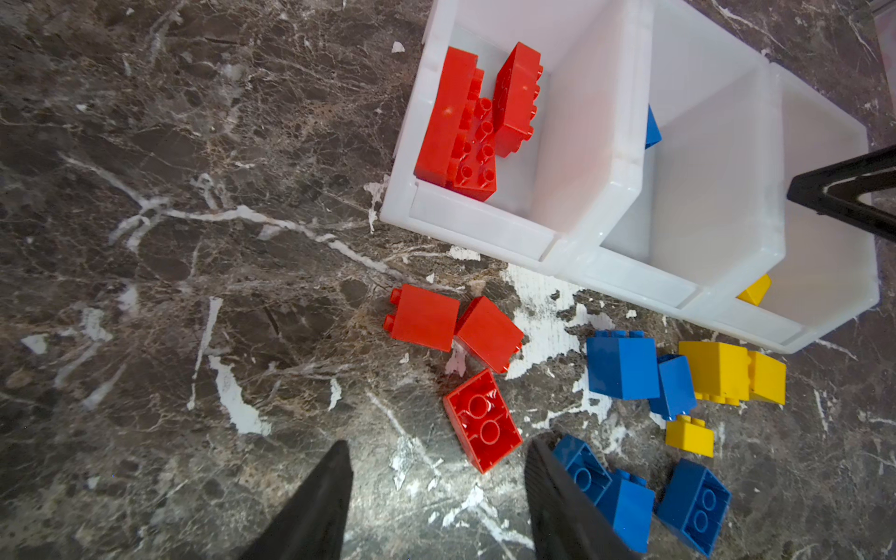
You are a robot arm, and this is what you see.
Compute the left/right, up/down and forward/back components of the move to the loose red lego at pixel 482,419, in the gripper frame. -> 3.0 centimeters to the right, then 7.2 centimeters down, then 7.6 centimeters forward
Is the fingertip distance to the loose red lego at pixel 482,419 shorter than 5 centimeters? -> No
